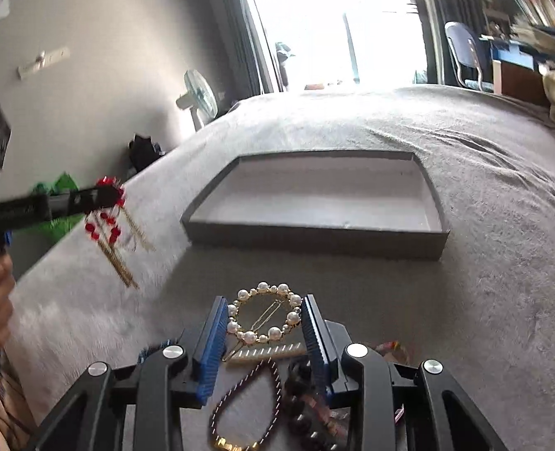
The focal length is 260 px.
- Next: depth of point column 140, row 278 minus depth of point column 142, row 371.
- Seen from the camera, point column 140, row 278 lies further off than point column 142, row 371 by about 20.8cm.
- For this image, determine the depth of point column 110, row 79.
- The range from the camera to point column 110, row 79 is 118.1cm.
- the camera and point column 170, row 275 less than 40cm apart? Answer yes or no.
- Yes
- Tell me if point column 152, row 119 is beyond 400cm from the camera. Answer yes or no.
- No
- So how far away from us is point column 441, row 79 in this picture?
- From the viewpoint of this photo, point column 441, row 79 is 169.9cm away.
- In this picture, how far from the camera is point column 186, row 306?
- The camera sees point column 186, row 306 at a depth of 22.6cm.
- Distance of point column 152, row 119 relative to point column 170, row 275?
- The Euclidean distance from point column 170, row 275 to point column 152, row 119 measures 172.4cm.
